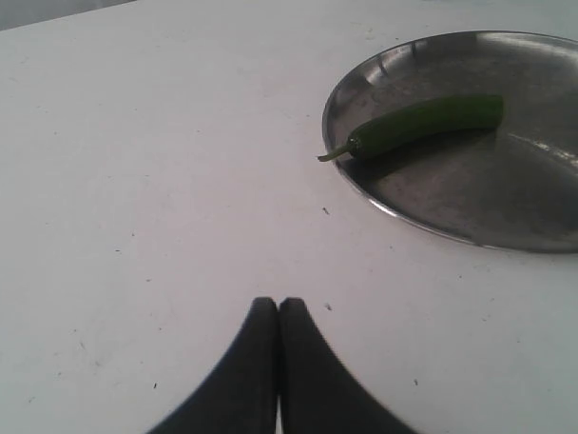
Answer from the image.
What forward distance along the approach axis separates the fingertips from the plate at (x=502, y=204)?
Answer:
About 189 millimeters.
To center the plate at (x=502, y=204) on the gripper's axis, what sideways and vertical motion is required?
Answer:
Right by 149 millimeters and down by 34 millimeters.
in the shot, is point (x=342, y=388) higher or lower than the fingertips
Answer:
Lower.
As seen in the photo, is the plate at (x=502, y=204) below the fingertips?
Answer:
No.
